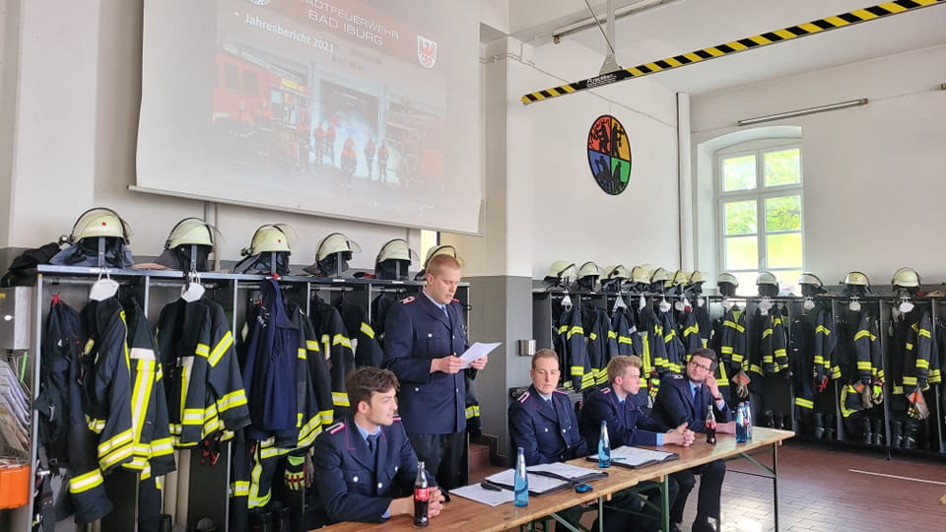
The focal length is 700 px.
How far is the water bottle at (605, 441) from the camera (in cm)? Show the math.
Edges: (604, 420), (604, 468)
True size ≈ 24.0 cm
Size in pixels = 468 − 420 = 48 px
Depth = focal length × true size / size in pixels = 700 × 24.0 / 48 = 350.0 cm
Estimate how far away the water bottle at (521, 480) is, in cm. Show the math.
Edges: (521, 447), (521, 507)
True size ≈ 23.8 cm
Size in pixels = 507 − 447 = 60 px
Depth = focal length × true size / size in pixels = 700 × 23.8 / 60 = 277.7 cm
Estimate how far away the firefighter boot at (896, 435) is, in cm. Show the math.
Edges: (897, 419), (897, 448)
True size ≈ 30.6 cm
Size in pixels = 448 − 419 = 29 px
Depth = focal length × true size / size in pixels = 700 × 30.6 / 29 = 738.6 cm
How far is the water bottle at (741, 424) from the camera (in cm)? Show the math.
Edges: (740, 401), (741, 442)
True size ≈ 24.6 cm
Size in pixels = √((741 − 740)² + (442 − 401)²) = 41 px
Depth = focal length × true size / size in pixels = 700 × 24.6 / 41 = 420.0 cm
